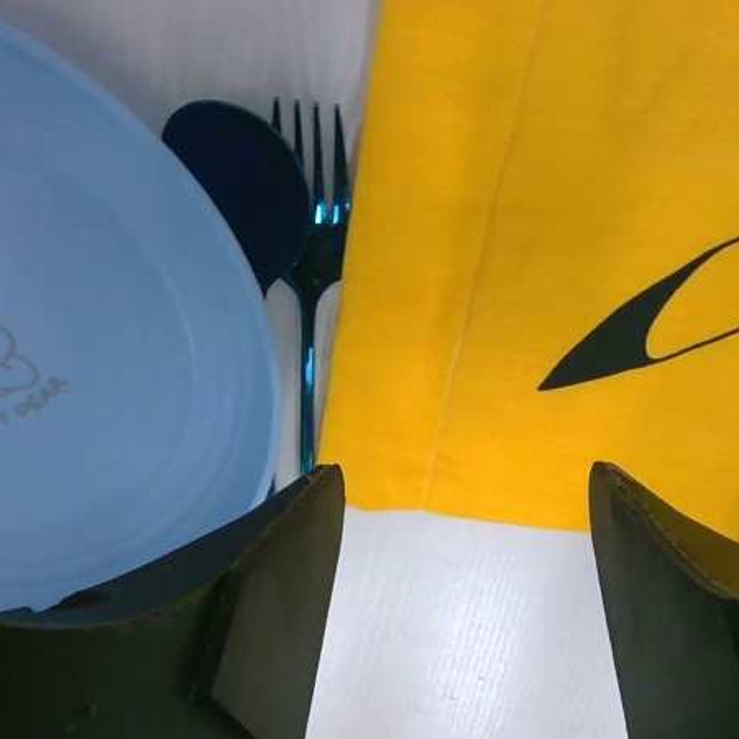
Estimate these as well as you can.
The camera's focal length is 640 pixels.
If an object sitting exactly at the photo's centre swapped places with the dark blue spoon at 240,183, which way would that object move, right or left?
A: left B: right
A: left
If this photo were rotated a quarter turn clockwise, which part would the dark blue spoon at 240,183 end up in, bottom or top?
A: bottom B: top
B: top
